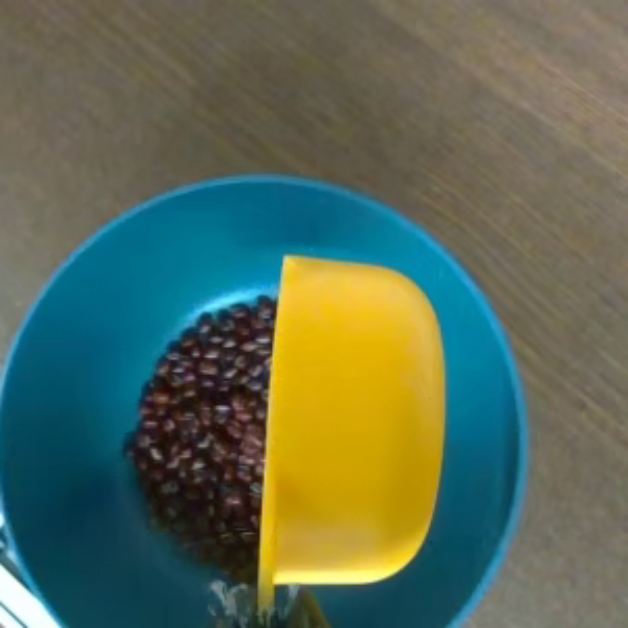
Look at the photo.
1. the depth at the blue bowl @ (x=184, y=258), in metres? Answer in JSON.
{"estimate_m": 0.252}
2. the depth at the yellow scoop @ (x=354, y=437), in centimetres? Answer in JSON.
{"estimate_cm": 9.5}
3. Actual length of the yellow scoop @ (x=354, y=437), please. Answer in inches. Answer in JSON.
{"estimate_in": 1.9}
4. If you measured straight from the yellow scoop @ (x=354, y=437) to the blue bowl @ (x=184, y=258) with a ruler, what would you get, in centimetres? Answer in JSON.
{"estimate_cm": 17.1}
